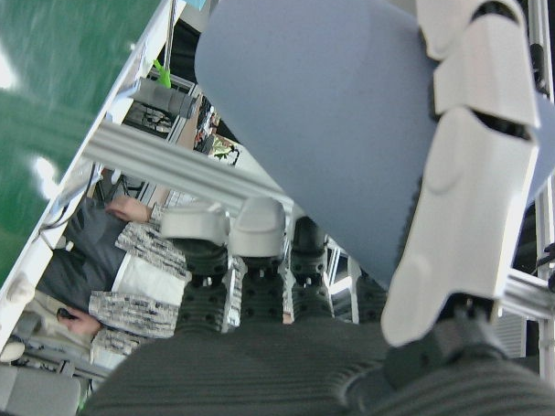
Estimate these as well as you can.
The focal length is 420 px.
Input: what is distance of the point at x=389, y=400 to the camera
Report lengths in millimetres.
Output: Roughly 75 millimeters
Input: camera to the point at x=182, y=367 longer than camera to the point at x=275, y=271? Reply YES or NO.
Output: NO
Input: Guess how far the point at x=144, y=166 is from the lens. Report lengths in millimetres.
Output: Roughly 601 millimeters
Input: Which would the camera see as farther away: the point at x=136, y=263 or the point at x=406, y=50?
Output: The point at x=136, y=263
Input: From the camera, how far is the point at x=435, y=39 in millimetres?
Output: Roughly 105 millimeters
